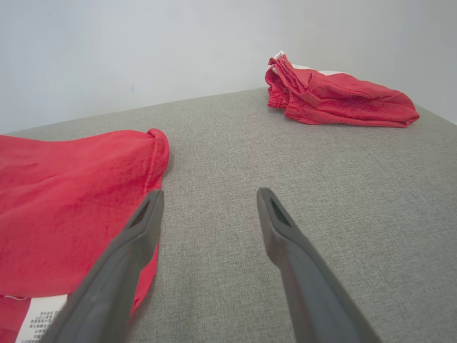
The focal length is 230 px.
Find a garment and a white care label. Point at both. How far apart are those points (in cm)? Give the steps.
Garment: pixel (322, 96), depth ≈ 27.8 cm
White care label: pixel (45, 306), depth ≈ 14.9 cm
Gap across the image ≈ 29.7 cm
Depth gap = 27.8 - 14.9 = 12.9 cm
Straight-line distance = √(gap across the image² + depth gap²) = √(29.7² + 12.9²) = 32.4 cm
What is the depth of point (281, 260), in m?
0.08
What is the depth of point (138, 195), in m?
0.21
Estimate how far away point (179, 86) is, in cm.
58.3
